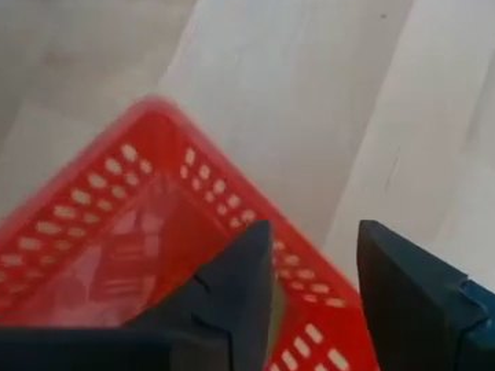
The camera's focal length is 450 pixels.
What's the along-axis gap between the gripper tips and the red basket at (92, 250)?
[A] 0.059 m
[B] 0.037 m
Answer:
[A] 0.059 m
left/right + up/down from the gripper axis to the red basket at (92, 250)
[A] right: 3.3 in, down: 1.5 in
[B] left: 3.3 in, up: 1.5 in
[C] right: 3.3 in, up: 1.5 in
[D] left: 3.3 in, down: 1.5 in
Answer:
[D] left: 3.3 in, down: 1.5 in
